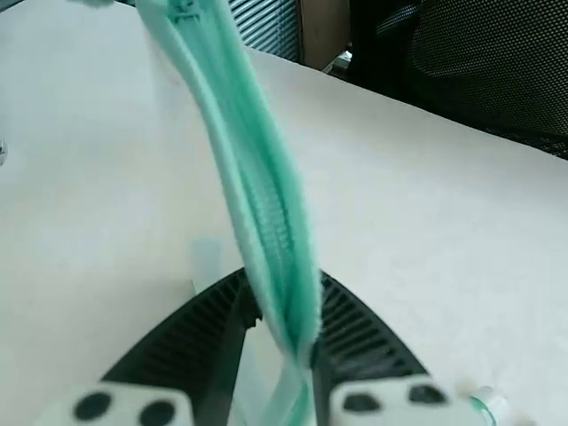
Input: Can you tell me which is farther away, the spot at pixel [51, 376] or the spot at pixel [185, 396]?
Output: spot at pixel [51, 376]
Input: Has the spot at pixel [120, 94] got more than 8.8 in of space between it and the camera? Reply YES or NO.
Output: YES
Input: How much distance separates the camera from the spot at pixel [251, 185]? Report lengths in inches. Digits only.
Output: 4.1
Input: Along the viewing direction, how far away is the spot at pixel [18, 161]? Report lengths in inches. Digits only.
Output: 13.6
